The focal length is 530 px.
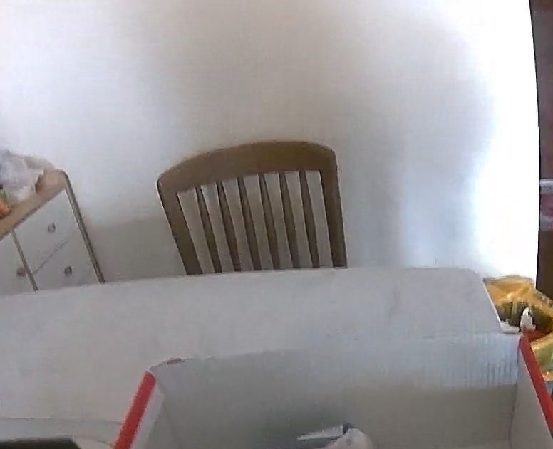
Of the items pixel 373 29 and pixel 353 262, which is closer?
pixel 373 29

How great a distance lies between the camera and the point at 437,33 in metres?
1.17

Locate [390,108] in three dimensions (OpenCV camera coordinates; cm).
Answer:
(27.3, -29.2, 126.3)

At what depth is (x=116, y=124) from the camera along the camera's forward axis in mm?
1381

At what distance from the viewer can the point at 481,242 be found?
4.447ft

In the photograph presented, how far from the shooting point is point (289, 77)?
50.00 inches

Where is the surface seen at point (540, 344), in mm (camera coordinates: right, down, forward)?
(644, 264, 1153)

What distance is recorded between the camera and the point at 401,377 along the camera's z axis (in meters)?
0.36

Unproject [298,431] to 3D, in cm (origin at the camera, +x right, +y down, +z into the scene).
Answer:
(1.7, 15.8, 38.4)

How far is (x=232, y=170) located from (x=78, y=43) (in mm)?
553

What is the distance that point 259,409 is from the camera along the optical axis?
380mm

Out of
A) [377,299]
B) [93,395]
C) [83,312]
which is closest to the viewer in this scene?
[93,395]

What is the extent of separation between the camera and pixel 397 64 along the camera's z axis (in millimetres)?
1214

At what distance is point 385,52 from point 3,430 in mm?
1103

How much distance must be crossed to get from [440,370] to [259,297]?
1.109ft

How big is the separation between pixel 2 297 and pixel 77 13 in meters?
0.81

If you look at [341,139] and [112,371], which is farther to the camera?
[341,139]

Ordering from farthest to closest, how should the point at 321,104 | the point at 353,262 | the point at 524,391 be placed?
the point at 353,262 → the point at 321,104 → the point at 524,391

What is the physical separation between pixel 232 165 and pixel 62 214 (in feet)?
1.69

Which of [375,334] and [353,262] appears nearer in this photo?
[375,334]

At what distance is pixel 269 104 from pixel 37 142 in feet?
2.25

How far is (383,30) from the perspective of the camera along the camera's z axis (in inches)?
46.70

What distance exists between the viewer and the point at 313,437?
0.33 metres
